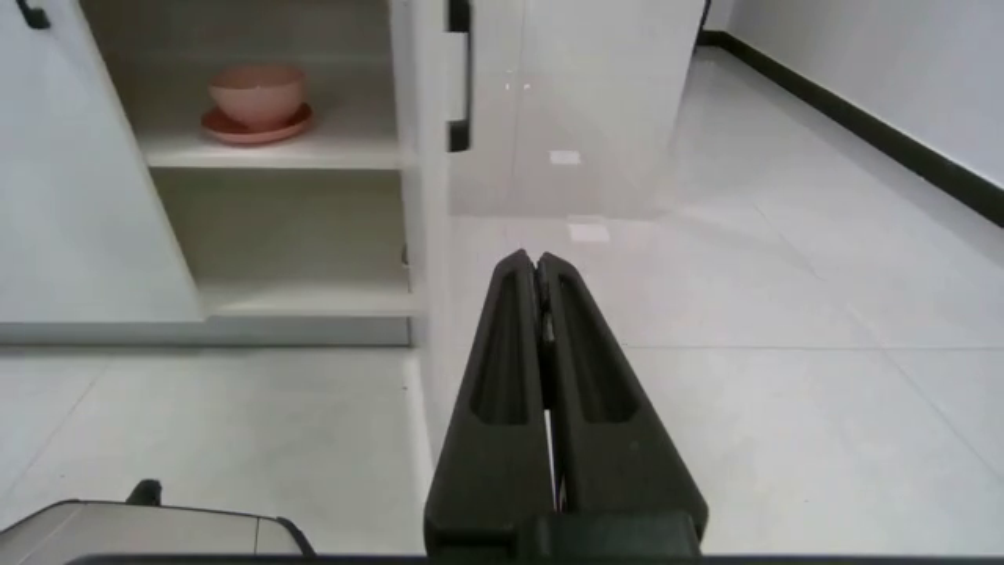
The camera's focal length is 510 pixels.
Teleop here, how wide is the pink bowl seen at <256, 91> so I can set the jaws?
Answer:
Maybe 12.8 cm.
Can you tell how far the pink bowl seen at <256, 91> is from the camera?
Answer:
I'd estimate 73.9 cm.
